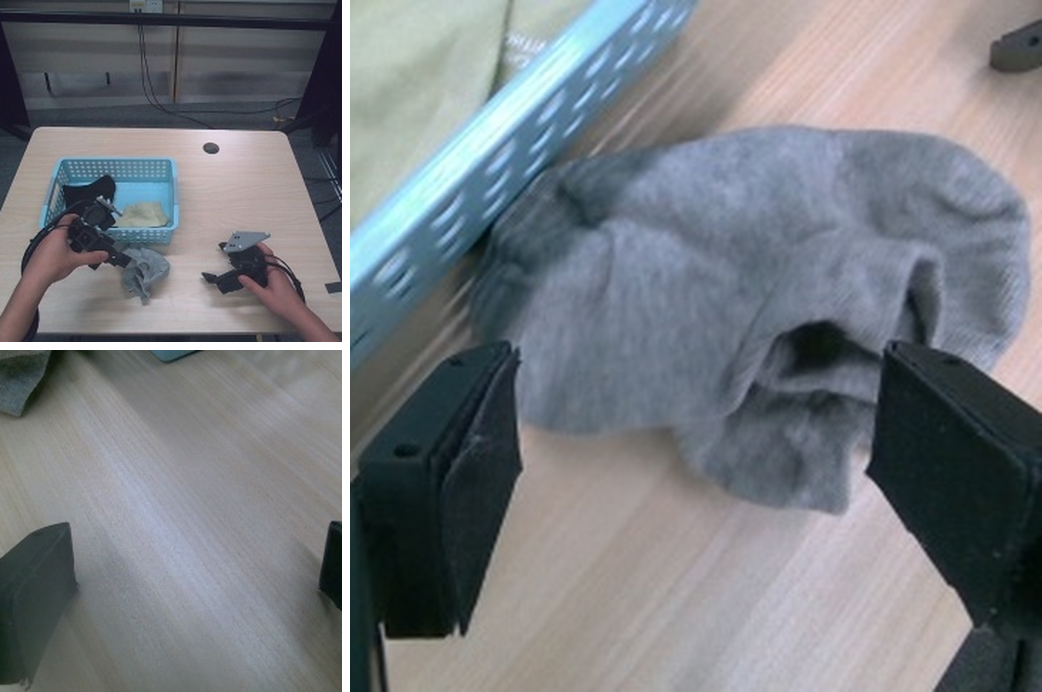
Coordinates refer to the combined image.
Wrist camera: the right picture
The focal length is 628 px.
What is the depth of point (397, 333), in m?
0.165
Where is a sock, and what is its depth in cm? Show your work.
Position in the image: (746, 304)
Opposite edges: (472, 305), (1020, 328)
Apparent size = sqrt((1020 - 472)**2 + (328 - 305)**2) = 548 px
True size ~ 14.3 cm
Distance = focal length * true size / apparent size = 628 * 14.3 / 548 = 16.4 cm
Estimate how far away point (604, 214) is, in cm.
16.2
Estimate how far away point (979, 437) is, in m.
0.075
